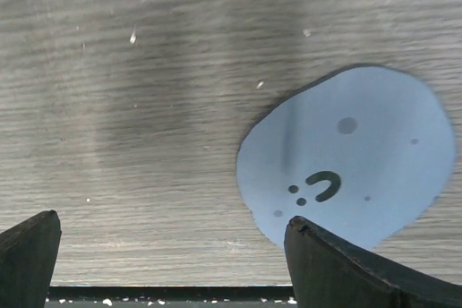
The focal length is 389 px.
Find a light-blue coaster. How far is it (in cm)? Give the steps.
Position in the image: (350, 163)
Opposite edges: (256, 222), (439, 102)
Apparent span = sqrt((439 - 256)^2 + (222 - 102)^2) = 219 px
Physical span ≈ 8.5 cm
Distance = focal length * physical span / apparent span = 389 * 8.5 / 219 = 15.1 cm
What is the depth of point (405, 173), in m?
0.156
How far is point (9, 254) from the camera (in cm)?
10.7
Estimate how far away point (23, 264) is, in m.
0.117
